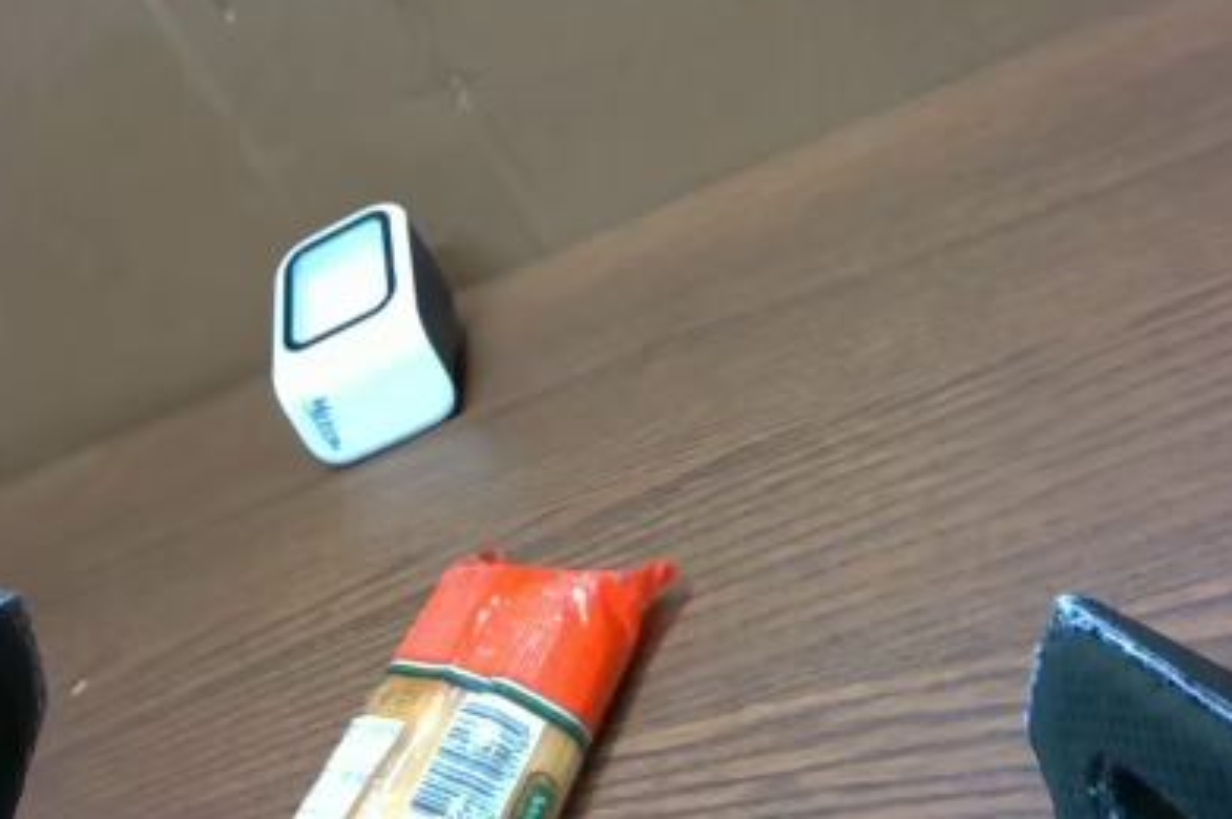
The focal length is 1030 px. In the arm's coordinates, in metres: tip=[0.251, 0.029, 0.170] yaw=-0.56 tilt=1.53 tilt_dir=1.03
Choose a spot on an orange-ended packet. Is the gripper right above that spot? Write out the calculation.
Orange-ended packet: at (455, 763)
Where the gripper would land: below the picture
Gap right in the picture ~ -0.107 m
Gap up in the picture ~ 0.129 m
Picture right, in the arm's axes = (cos(yaw), sin(yaw)) = (cos(-0.56), sin(-0.56)) = (0.847, -0.531)
Picture up, in the arm's axes = (-sin(yaw), cos(yaw)) = (0.531, 0.847)
Move = gap right * picture right + gap up * picture up = -0.107 * (0.847, -0.531) + 0.129 * (0.531, 0.847) = (-0.022, 0.166) m
Goal = tip + move = (0.251, 0.029) + (-0.022, 0.166) = (0.229, 0.195) m
Length of the move = sqrt((-0.022)**2 + 0.166**2) = 0.167 m
Lined up (within 0.02 m)? 0.167 >= 0.02, so no
